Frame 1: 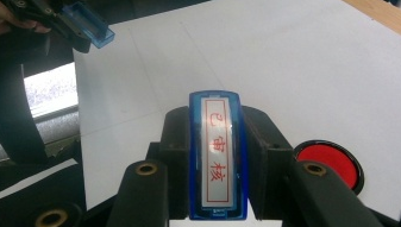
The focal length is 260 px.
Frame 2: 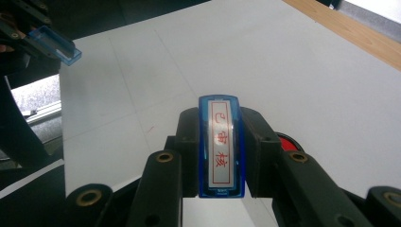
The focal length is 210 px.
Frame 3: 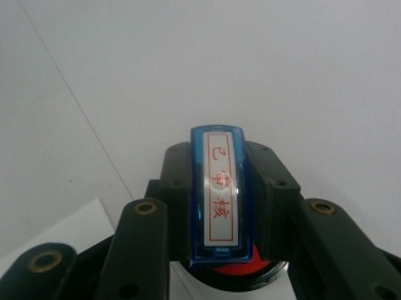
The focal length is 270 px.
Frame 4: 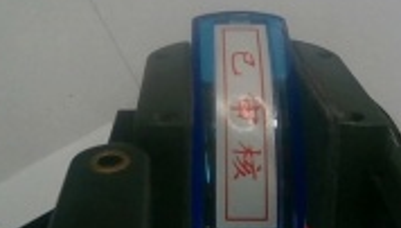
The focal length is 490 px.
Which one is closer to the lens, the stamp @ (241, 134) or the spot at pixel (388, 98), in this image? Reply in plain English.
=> The stamp @ (241, 134), I think.
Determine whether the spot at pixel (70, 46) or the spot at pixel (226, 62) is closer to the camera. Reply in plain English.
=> Looks like the spot at pixel (226, 62).
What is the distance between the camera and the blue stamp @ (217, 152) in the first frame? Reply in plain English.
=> Estimated at 8.5 centimetres.
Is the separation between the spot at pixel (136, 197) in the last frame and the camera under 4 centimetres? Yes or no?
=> No
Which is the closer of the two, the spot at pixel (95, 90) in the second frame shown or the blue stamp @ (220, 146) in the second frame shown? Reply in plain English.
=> The blue stamp @ (220, 146) in the second frame shown is closest.
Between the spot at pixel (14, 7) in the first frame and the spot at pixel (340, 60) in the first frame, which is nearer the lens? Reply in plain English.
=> The spot at pixel (14, 7) in the first frame is closer to the camera.
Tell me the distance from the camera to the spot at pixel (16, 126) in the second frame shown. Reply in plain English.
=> Around 39.3 centimetres.
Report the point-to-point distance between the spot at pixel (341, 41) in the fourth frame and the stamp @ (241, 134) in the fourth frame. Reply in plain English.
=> I'd say 14.3 centimetres.
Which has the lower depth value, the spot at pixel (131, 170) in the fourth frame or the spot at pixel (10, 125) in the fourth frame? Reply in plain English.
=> That would be the spot at pixel (131, 170) in the fourth frame.
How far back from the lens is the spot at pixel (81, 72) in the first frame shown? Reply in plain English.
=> About 40.8 centimetres.
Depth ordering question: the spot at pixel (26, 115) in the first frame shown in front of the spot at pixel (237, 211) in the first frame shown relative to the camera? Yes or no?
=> No
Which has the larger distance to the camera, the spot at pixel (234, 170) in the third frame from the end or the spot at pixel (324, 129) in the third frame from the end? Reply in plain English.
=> I think the spot at pixel (324, 129) in the third frame from the end.
